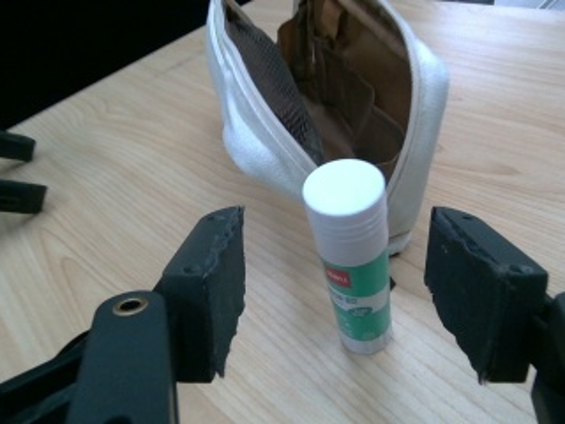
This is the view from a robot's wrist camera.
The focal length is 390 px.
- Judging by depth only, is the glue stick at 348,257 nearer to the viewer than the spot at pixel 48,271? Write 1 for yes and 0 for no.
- 1
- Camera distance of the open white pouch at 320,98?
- I'd say 33.0cm.
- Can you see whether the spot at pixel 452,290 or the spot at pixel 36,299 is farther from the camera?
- It's the spot at pixel 36,299.
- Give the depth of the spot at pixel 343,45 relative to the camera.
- Roughly 24.5cm from the viewpoint.
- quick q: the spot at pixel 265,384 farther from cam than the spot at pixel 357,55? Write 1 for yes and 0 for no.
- 0
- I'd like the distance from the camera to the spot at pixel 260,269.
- About 22.5cm.
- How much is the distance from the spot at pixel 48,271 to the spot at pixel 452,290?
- Estimated: 26.8cm.
